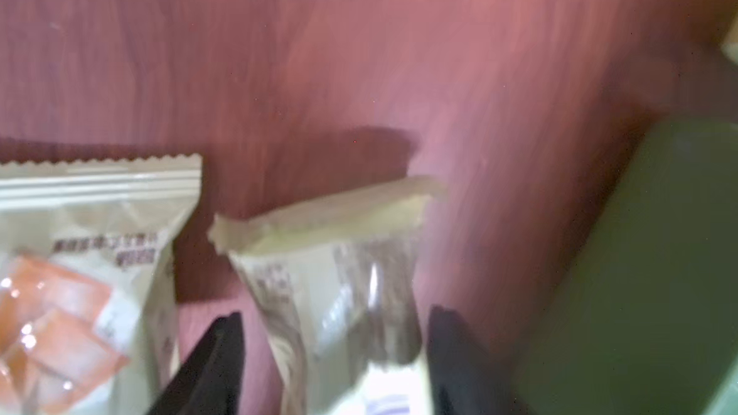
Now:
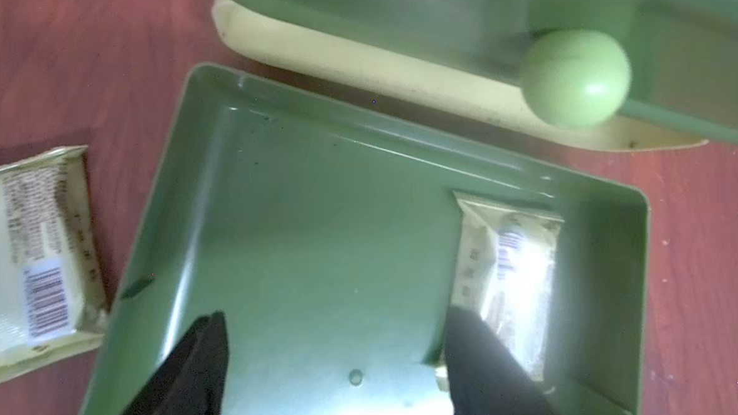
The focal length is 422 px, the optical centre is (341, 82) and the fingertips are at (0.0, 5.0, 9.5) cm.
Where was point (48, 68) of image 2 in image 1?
[368, 5]
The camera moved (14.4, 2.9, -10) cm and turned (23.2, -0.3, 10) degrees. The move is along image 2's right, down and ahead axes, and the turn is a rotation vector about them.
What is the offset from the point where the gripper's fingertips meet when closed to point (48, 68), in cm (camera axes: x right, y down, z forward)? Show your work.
Match in image 1: (368, 5)
Lens distortion: small
Corrected for the turn = (368, 5) rotated by (-23.2, 0.3, -10) degrees = (372, 174)
Shift in x = 372 - 48 = 324 px
Pixels from centre = 372 - 341 = 31 px
Depth = (focal length * move right - pixels from centre * move ahead) / shift = (422 * 14.4 - 31 * (-10)) / 324 = (6076.8 - (-310)) / 324 = 6386.8 / 324 = 19.7 cm
Right of the camera = (x - centre x) * depth / focal length = (48 - 341) * 19.7 / 422 = -13.7 cm
Down from the camera = (y - centre y) * depth / focal length = (68 - 82) * 19.7 / 422 = -0.7 cm
Offset = (right, down, depth) - fingertips = (-13.7, -0.7, 19.7) - (0.0, 5.0, 9.5) = (-13.7, -5.7, 10.2) cm
Between the fingers? no
